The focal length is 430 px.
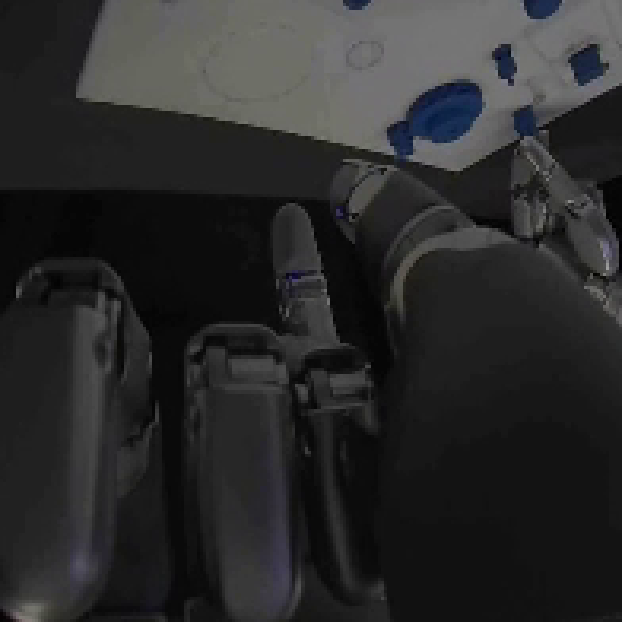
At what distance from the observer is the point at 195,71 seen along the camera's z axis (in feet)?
0.723

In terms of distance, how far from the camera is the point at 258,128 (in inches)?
11.82

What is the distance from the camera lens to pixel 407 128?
31.8 centimetres

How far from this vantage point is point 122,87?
21.6 centimetres

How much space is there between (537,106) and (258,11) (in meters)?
0.275

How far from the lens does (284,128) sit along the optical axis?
29.9 centimetres

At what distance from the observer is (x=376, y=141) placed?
34.7cm

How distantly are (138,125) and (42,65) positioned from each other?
7.7cm

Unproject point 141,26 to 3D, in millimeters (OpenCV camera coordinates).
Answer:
(-85, -106, 181)

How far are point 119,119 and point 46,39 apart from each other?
0.243 ft

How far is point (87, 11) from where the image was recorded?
6.63 inches

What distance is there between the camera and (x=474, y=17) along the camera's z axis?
0.214m

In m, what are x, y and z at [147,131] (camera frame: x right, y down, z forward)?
(-0.112, -0.093, 0.269)

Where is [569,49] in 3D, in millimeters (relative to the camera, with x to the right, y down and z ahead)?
(176, -150, 238)

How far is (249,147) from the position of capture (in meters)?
0.323
